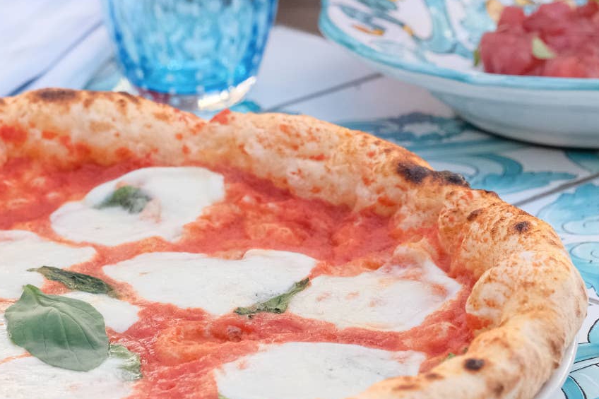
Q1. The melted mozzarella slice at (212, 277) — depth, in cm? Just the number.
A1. 62.9

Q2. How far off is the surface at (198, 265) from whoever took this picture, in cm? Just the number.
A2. 63.9

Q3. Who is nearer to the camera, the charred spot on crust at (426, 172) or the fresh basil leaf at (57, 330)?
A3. fresh basil leaf

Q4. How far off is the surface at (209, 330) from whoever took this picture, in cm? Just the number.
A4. 59.3

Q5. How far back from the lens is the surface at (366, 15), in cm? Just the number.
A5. 88.3

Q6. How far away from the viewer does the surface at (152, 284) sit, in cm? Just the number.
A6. 62.6

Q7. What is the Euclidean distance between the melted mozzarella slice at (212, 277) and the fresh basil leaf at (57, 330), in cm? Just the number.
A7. 7.2

